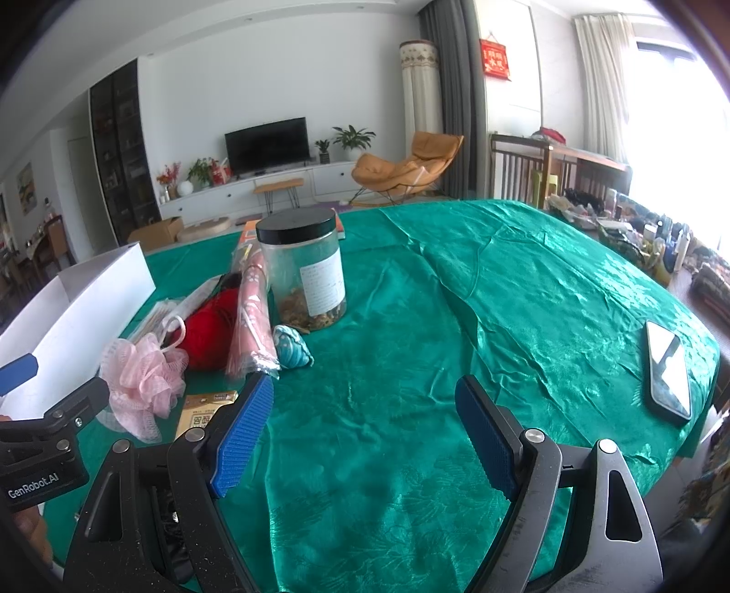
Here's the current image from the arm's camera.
| pixel (x=299, y=258) depth | 25.5cm |
| pixel (x=218, y=342) distance from pixel (x=289, y=198) | 268.5cm |
| farthest of pixel (x=387, y=413) and pixel (x=300, y=187) | pixel (x=300, y=187) |
